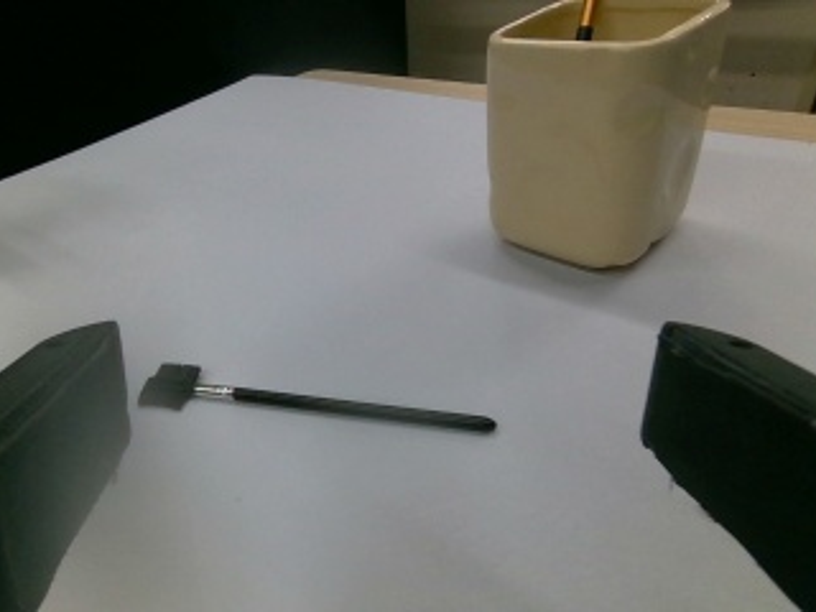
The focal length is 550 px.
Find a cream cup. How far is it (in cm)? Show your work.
Location: (597, 123)
Edge pixels: (488, 135), (702, 135)
Size in the image = 702 - 488 = 214 px
Actual size ≈ 9.6 cm
Distance = focal length · actual size / size in the image = 550 · 9.6 / 214 = 24.7 cm
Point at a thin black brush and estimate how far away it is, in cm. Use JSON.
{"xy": [322, 404], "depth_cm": 23.7}
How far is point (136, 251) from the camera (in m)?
0.39
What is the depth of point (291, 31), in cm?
114.2
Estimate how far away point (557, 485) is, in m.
0.19
